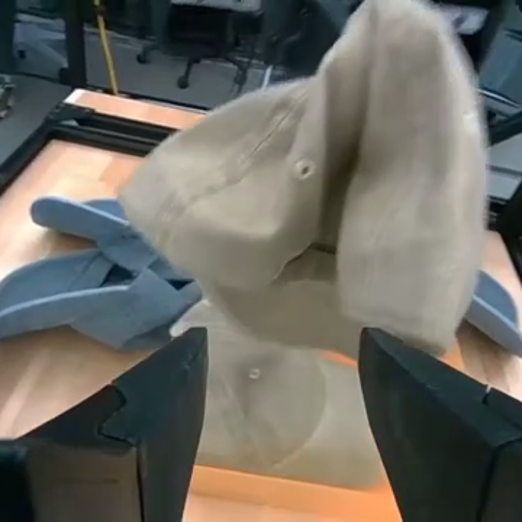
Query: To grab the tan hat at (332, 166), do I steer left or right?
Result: Right.
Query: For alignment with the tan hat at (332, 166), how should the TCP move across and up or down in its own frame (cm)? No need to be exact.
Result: Right by 2cm, up by 3cm.
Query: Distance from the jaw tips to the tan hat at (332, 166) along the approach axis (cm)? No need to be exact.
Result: About 6cm.
